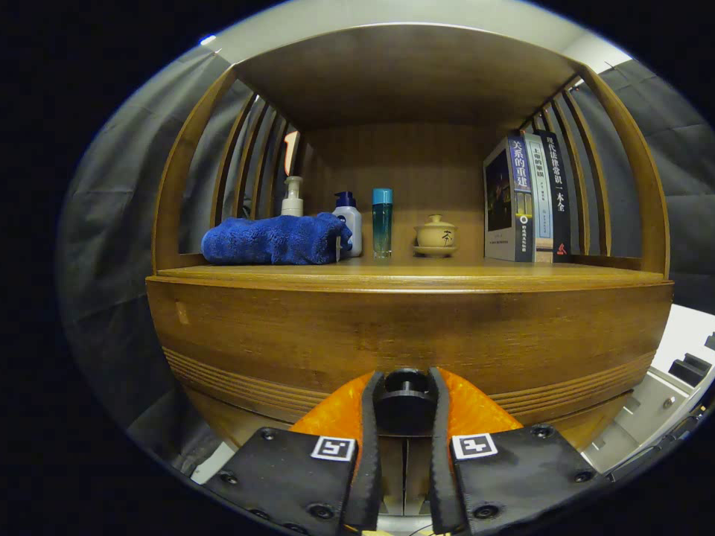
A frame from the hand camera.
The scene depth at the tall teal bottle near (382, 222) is 46 cm.
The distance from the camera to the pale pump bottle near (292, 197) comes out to 49 cm.
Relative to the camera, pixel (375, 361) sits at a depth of 16 cm.
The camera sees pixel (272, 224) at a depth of 26 cm.
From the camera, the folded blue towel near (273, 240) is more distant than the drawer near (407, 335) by 10 cm.
